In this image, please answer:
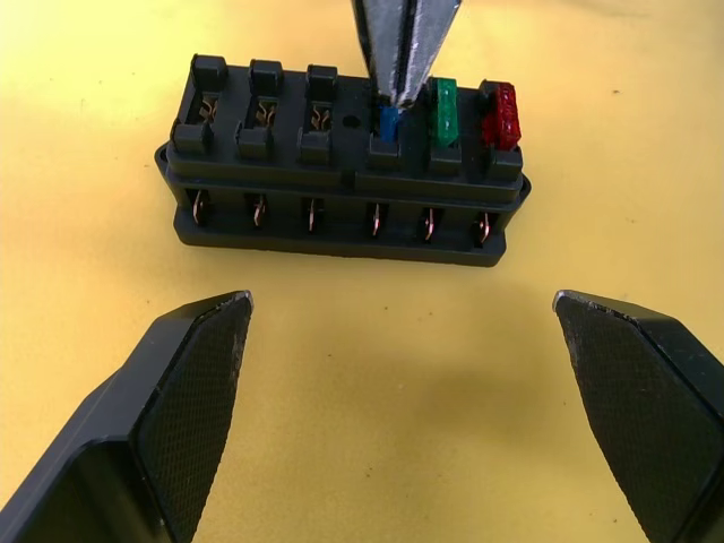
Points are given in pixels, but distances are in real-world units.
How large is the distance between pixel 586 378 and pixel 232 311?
2.86 inches

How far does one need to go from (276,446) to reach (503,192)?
0.088 m

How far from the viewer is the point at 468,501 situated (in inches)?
4.28

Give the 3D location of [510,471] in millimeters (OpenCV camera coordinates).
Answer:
(38, 50, 111)

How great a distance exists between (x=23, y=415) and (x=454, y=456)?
106mm

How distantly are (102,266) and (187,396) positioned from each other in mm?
79

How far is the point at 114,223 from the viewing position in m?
0.133

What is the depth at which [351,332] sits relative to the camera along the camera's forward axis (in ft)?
0.420

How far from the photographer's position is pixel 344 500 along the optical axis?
10.9cm

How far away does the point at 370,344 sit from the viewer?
0.416 ft

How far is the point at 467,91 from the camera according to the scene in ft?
0.423

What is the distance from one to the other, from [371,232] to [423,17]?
2.25 inches

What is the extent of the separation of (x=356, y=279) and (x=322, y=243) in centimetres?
1.7

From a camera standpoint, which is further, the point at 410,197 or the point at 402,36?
the point at 410,197

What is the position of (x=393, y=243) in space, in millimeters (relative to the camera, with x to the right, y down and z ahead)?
(9, -7, 126)

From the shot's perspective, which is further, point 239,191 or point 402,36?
point 239,191

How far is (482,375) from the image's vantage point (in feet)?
0.403

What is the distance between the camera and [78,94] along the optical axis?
0.498 feet

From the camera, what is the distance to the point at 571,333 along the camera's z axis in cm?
9.6

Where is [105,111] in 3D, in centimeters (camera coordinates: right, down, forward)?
(-8.6, -5.4, 14.9)

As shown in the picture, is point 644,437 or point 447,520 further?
point 447,520
